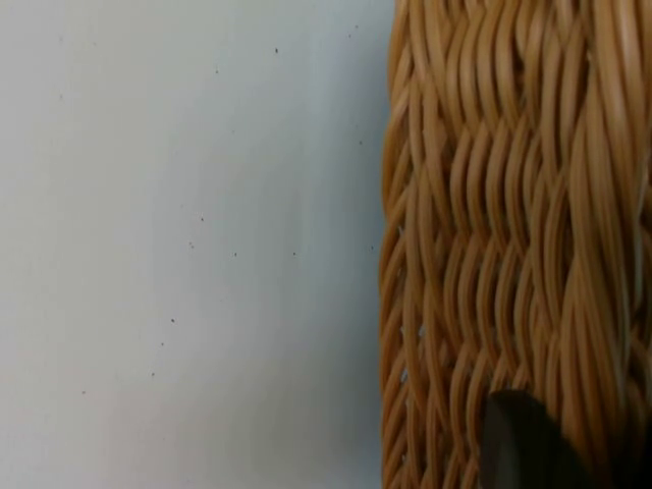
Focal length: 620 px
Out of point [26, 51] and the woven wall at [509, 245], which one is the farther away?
point [26, 51]
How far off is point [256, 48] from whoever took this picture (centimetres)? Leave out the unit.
20.9
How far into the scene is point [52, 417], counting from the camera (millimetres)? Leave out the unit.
181
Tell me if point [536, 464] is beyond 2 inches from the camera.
Yes
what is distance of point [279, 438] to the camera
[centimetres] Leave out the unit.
25.0
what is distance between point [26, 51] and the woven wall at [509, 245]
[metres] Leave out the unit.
0.130
